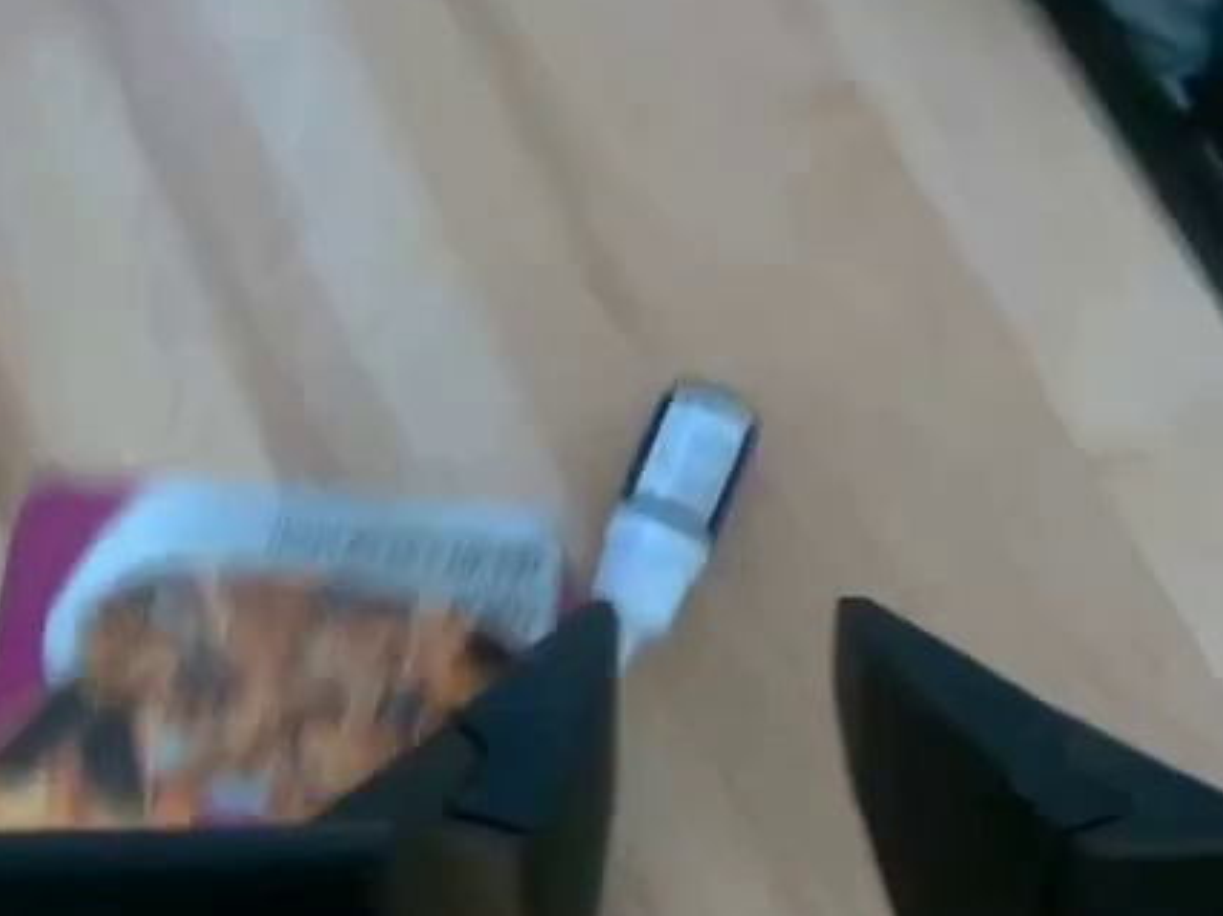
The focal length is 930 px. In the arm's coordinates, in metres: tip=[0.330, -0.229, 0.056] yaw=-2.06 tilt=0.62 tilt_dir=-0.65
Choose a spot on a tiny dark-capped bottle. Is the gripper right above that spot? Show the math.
Tiny dark-capped bottle: at (673, 489)
Spot straight below the gripper: (654, 660)
Error right in the picture ≈ 0.002 m
Error up in the picture ≈ 0.027 m
Picture right, in the arm's axes = (cos(yaw), sin(yaw)) = (cos(-2.06), sin(-2.06)) = (-0.470, -0.883)
Picture up, in the arm's axes = (-sin(yaw), cos(yaw)) = (0.883, -0.470)
Move = error right × picture right + error up × picture up = 0.002 × (-0.470, -0.883) + 0.027 × (0.883, -0.470) = (0.023, -0.014) m
New position = tip + move = (0.330, -0.229) + (0.023, -0.014) = (0.353, -0.243) m
Distance to move = √(0.023² + (-0.014)²) = 0.027 m
Lined up (within 0.02 m)? 0.027 ≥ 0.02, so no
